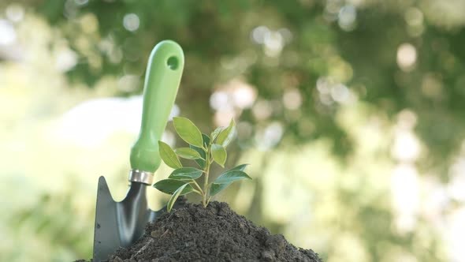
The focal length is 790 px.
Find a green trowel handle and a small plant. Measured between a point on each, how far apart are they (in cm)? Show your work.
Green trowel handle: pixel (158, 103), depth ≈ 80.1 cm
Small plant: pixel (202, 159), depth ≈ 70.6 cm
Difference across the image ≈ 7.3 cm
Depth difference = 80.1 − 70.6 = 9.5 cm
Straight-line distance = √(difference across the image² + depth difference²) = √(7.3² + 9.5²) = 12.0 cm
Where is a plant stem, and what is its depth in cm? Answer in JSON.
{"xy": [206, 175], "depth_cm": 69.5}
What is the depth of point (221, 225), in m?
0.68
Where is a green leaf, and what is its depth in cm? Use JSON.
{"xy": [172, 186], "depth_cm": 71.8}
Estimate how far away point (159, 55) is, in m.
0.79
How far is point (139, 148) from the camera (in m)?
0.80
